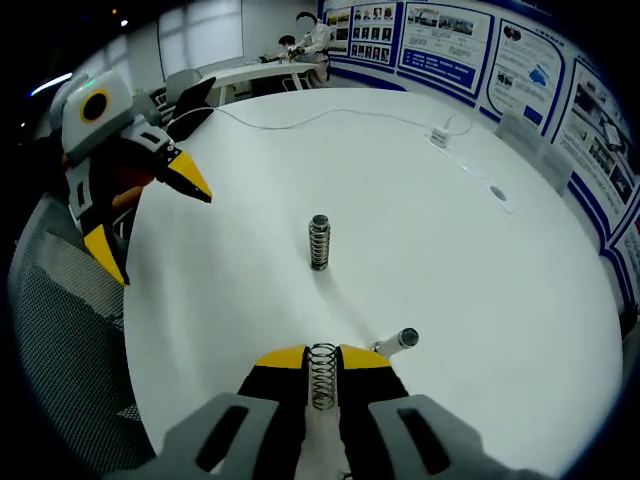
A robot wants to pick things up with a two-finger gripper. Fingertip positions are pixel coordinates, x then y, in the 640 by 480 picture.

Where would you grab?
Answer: [[300, 244], [338, 247]]

